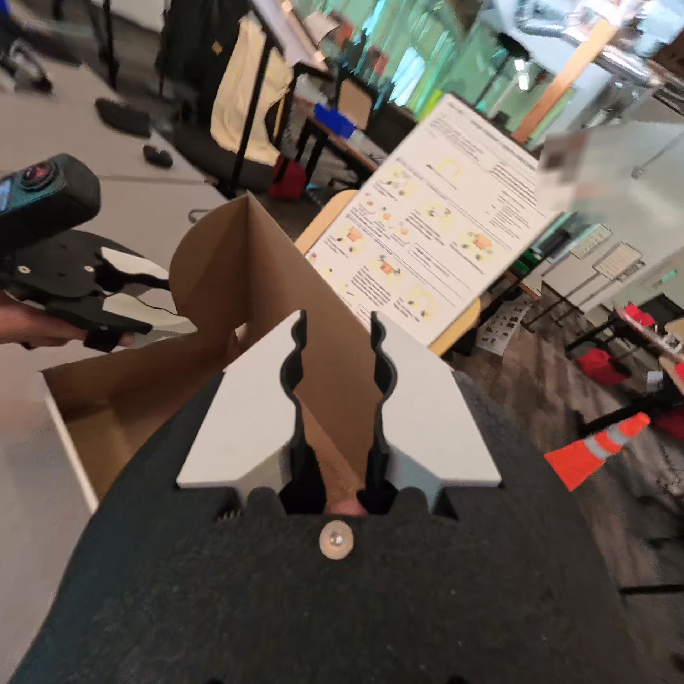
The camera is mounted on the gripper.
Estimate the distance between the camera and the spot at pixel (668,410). 341 cm.
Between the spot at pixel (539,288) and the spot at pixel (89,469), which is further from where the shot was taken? The spot at pixel (539,288).
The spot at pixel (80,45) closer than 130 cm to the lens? Nope.
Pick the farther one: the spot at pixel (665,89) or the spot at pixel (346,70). The spot at pixel (665,89).
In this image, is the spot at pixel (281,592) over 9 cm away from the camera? Nope.
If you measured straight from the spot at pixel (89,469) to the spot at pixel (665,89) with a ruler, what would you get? 627 cm.
